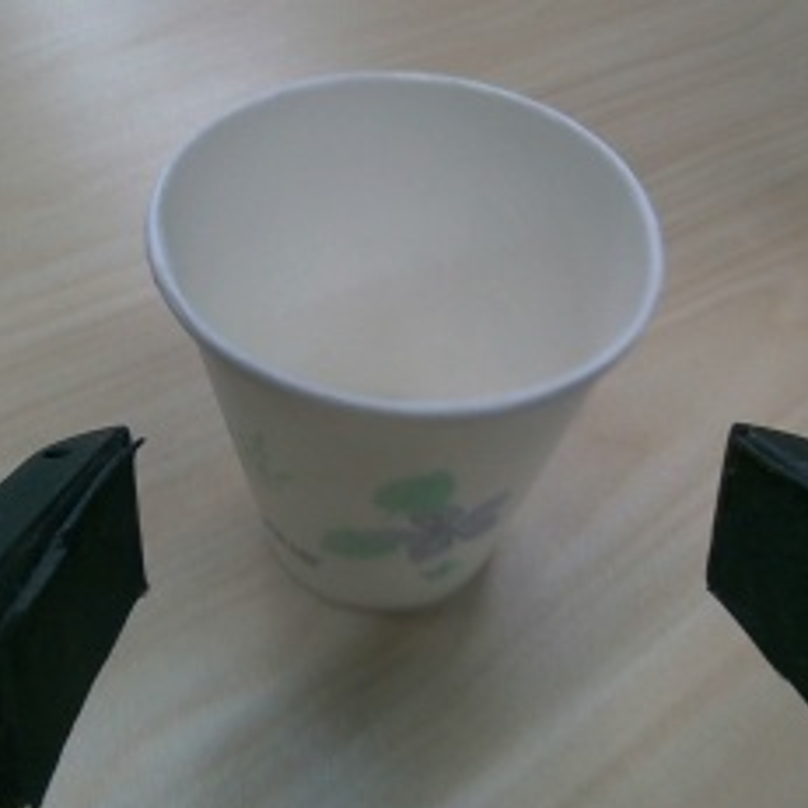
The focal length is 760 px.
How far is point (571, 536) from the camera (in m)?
0.167
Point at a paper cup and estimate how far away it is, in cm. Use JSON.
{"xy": [407, 253], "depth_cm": 14.8}
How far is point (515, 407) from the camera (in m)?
0.090
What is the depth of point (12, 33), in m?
0.296
